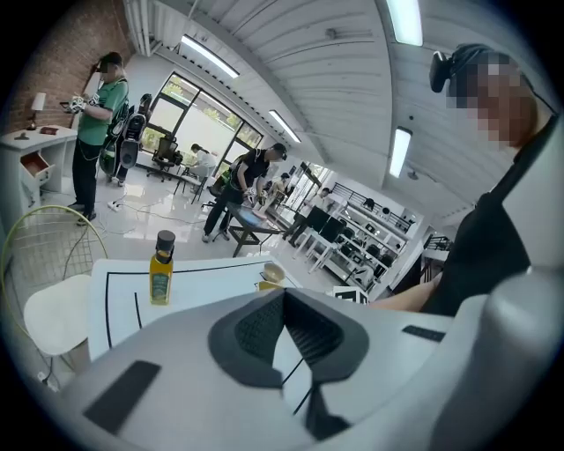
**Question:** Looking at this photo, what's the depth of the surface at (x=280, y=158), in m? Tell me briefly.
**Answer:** The surface at (x=280, y=158) is at a depth of 1.58 m.

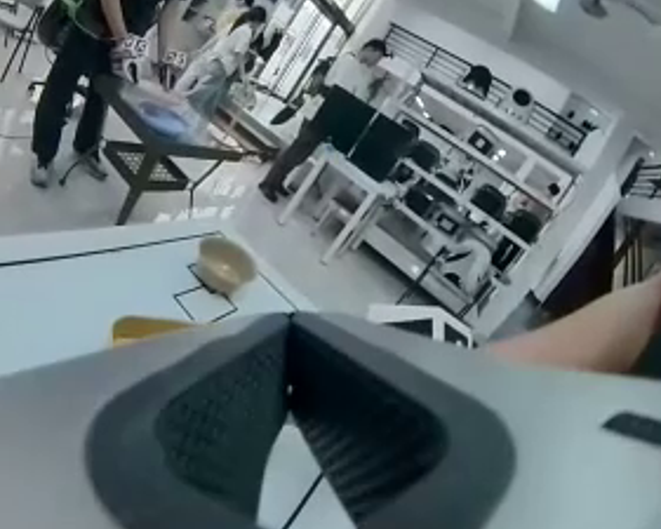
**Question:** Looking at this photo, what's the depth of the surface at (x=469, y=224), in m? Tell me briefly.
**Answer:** The surface at (x=469, y=224) is at a depth of 3.33 m.

